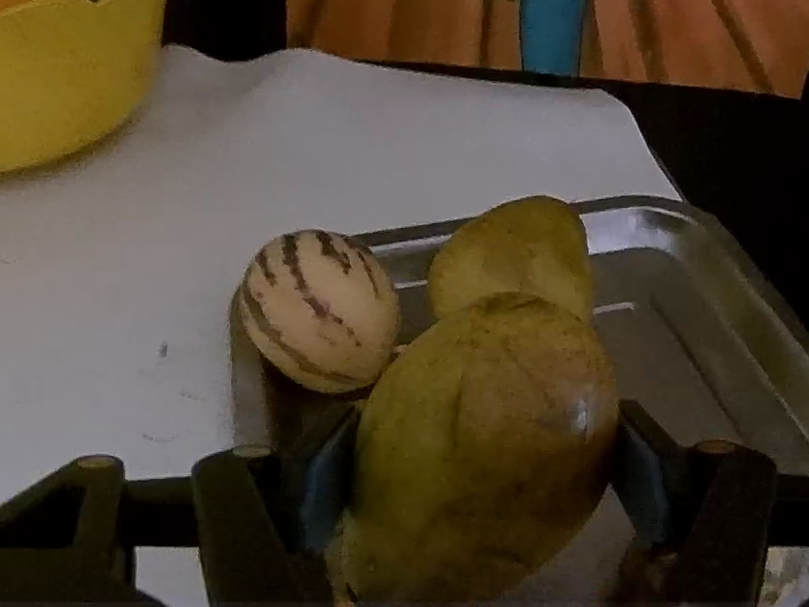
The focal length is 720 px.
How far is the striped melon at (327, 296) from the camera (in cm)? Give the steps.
True span ~ 4.8 cm
Opposite edges: (283, 375), (357, 244)
Span in pixels = sqrt((357 - 283)**2 + (375 - 244)**2) = 150 px
Distance = focal length * true span / span in pixels = 720 * 4.8 / 150 = 23.0 cm
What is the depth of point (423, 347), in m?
0.135
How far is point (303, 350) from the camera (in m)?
0.213
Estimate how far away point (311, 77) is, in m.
0.443
